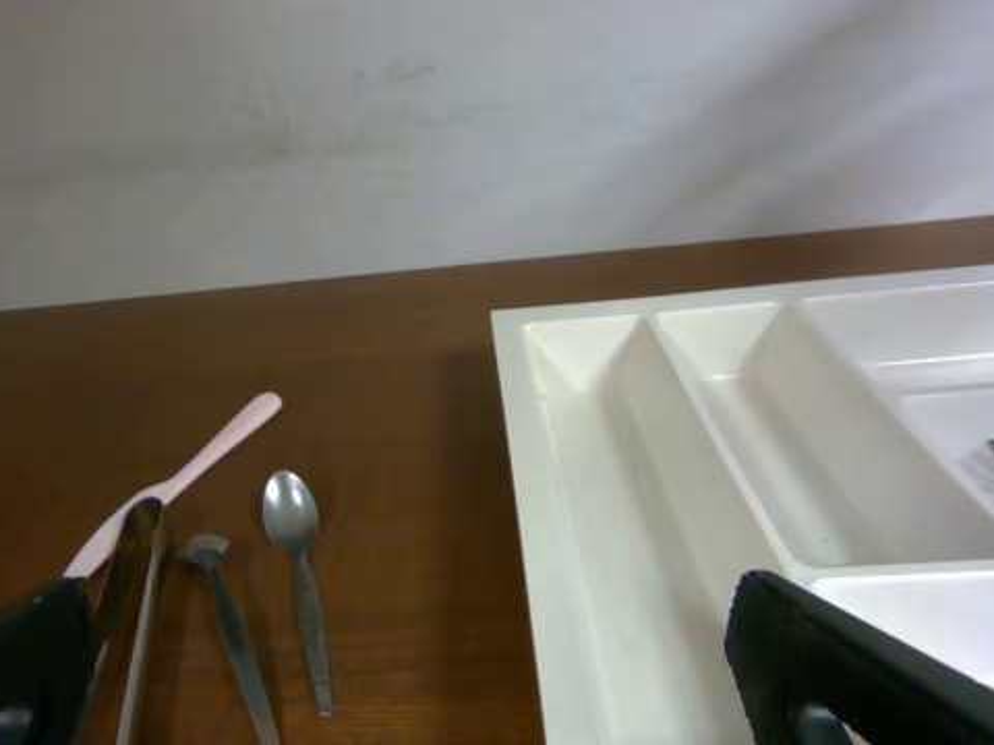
Q1. How far to the left or right of where the gripper is pointing is the spoon at (286, 497)? (in cm) No need to be exact.
A1. To line the gripper up with the spoon at (286, 497), it needs to move 6 cm to the left.

Q2. So is the white tray at (752, 425) left of the fingers, or right of them?
A2. Relative to the gripper, the white tray at (752, 425) is on the right.

Q3. Along the approach vector, what's the offset from the TCP to the spoon at (286, 497)? (in cm) No need to be exact.
A3. In the pointing direction, the distance still to close between the jaws and the spoon at (286, 497) is 20 cm.

